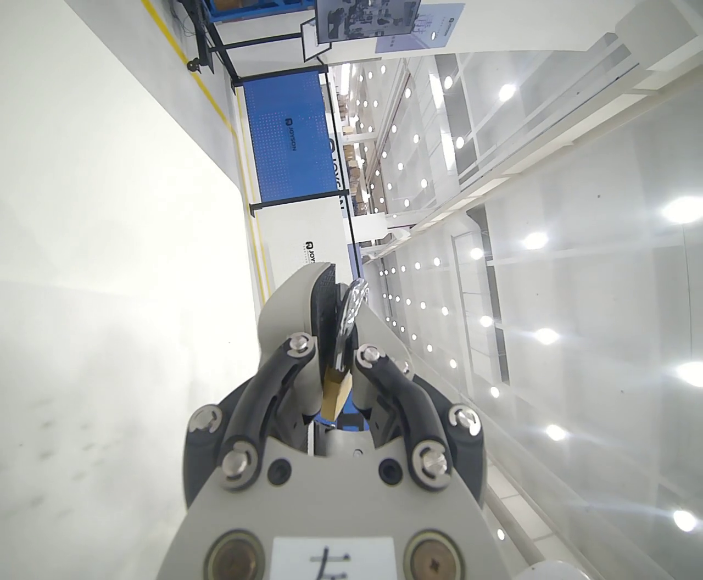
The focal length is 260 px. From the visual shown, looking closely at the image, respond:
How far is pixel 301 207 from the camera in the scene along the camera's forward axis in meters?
2.968

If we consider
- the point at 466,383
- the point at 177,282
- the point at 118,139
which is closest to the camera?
the point at 118,139

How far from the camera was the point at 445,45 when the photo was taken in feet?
8.934

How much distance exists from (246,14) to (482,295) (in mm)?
9842

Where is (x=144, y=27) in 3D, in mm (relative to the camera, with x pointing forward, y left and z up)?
(1238, 1044, 1394)

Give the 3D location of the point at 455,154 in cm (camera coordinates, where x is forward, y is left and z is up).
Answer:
(877.2, -386.0, 461.1)

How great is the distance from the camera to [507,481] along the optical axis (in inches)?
323.60

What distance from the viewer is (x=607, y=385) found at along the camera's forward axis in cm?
575.7

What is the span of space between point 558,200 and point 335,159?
616.3 cm

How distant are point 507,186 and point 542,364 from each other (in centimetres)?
535.9

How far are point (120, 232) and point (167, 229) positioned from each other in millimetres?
73

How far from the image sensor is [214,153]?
2.060m

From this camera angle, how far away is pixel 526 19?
239.9cm

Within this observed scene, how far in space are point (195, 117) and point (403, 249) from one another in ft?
37.742

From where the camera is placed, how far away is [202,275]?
367mm

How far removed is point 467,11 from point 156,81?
2890 mm

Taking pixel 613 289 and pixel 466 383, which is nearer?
pixel 613 289

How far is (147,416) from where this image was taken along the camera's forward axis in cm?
23.0

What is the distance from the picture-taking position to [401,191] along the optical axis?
11.400m

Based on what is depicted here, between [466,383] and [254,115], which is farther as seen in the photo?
[466,383]

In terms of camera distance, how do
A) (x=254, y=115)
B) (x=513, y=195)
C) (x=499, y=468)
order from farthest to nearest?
(x=499, y=468) > (x=513, y=195) > (x=254, y=115)

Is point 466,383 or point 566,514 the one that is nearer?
point 566,514

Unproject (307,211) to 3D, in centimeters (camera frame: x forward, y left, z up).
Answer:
(297.4, 38.0, 89.6)
